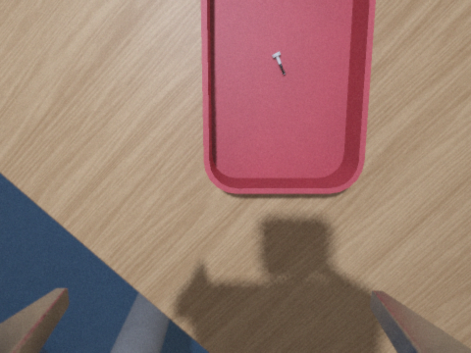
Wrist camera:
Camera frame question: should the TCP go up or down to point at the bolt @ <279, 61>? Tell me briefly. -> Up, in the image.
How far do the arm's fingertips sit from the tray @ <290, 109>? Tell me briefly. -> That's about 10.1 inches.
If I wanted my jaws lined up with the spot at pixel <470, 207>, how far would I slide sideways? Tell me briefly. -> Maybe 9.4 inches to the right.
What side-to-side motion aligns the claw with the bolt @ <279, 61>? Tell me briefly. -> From here, 2.0 inches to the right.
